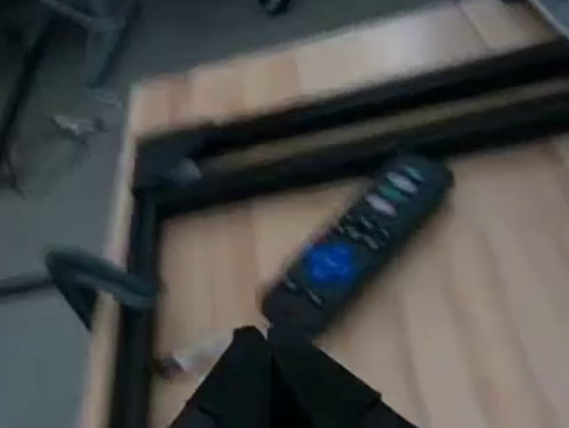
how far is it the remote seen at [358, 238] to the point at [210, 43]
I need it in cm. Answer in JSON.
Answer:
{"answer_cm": 213}
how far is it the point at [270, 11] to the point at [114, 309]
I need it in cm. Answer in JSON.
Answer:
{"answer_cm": 223}
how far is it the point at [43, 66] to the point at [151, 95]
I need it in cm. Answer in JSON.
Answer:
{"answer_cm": 231}
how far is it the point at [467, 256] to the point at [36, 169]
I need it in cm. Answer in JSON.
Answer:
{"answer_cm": 192}
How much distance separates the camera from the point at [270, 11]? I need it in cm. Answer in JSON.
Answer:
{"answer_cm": 238}
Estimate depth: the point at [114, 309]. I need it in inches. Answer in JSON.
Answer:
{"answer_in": 13}
